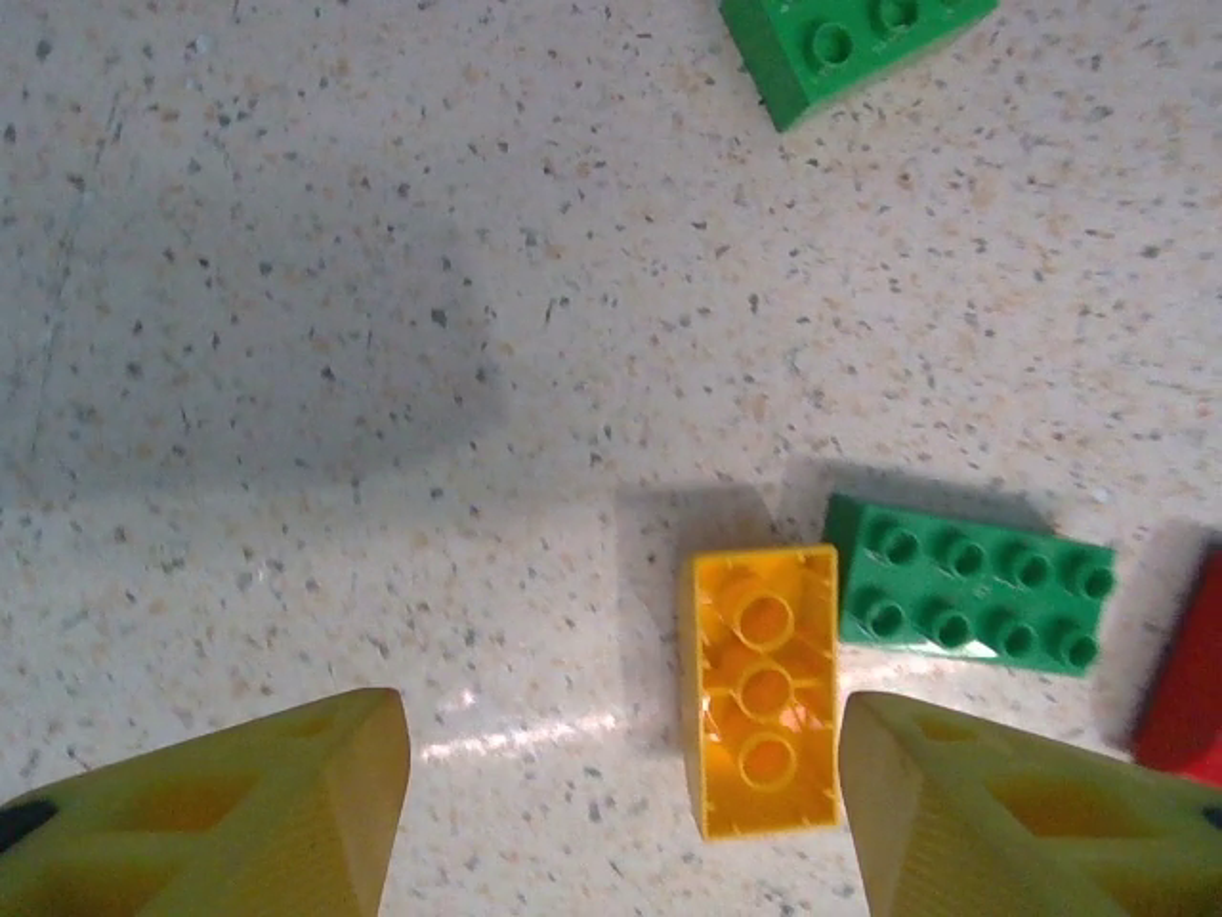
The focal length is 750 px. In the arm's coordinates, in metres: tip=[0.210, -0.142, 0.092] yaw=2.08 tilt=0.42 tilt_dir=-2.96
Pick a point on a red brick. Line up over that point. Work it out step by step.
Red brick: at (1190, 669)
Spot straight below the gripper: (573, 578)
Offset right in the picture ≈ 0.157 m
Offset up in the picture ≈ -0.027 m
Picture right, in the arm's axes = (cos(yaw), sin(yaw)) = (cos(2.08), sin(2.08)) = (-0.487, 0.873)
Picture up, in the arm's axes = (-sin(yaw), cos(yaw)) = (-0.873, -0.487)
Move = offset right × picture right + offset up × picture up = 0.157 × (-0.487, 0.873) + (-0.027) × (-0.873, -0.487) = (-0.053, 0.150) m
Goal = tip + move = (0.210, -0.142) + (-0.053, 0.150) = (0.157, 0.008) m
Length of the move = √((-0.053)² + 0.150²) = 0.159 m
Lined up before the move (within 0.02 m)? 0.159 ≥ 0.02, so no
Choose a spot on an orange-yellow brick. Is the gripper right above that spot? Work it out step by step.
Orange-yellow brick: at (764, 688)
Spot straight below the gripper: (573, 578)
Offset right in the picture ≈ 0.042 m
Offset up in the picture ≈ -0.022 m
Picture right, in the arm's axes = (cos(yaw), sin(yaw)) = (cos(2.08), sin(2.08)) = (-0.487, 0.873)
Picture up, in the arm's axes = (-sin(yaw), cos(yaw)) = (-0.873, -0.487)
Move = offset right × picture right + offset up × picture up = 0.042 × (-0.487, 0.873) + (-0.022) × (-0.873, -0.487) = (-0.001, 0.047) m
Goal = tip + move = (0.210, -0.142) + (-0.001, 0.047) = (0.209, -0.095) m
Length of the move = √((-0.001)² + 0.047²) = 0.047 m
Lined up (within 0.02 m)? 0.047 ≥ 0.02, so no
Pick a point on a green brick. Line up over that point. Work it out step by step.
Green brick: at (972, 583)
Spot straight below the gripper: (573, 578)
Offset right in the picture ≈ 0.090 m
Offset up in the picture ≈ 0.000 m
Picture right, in the arm's axes = (cos(yaw), sin(yaw)) = (cos(2.08), sin(2.08)) = (-0.487, 0.873)
Picture up, in the arm's axes = (-sin(yaw), cos(yaw)) = (-0.873, -0.487)
Move = offset right × picture right + offset up × picture up = 0.090 × (-0.487, 0.873) + 0.000 × (-0.873, -0.487) = (-0.044, 0.079) m
Goal = tip + move = (0.210, -0.142) + (-0.044, 0.079) = (0.166, -0.063) m
Length of the move = √((-0.044)² + 0.079²) = 0.090 m
Lined up before the move (within 0.02 m)? 0.090 ≥ 0.02, so no
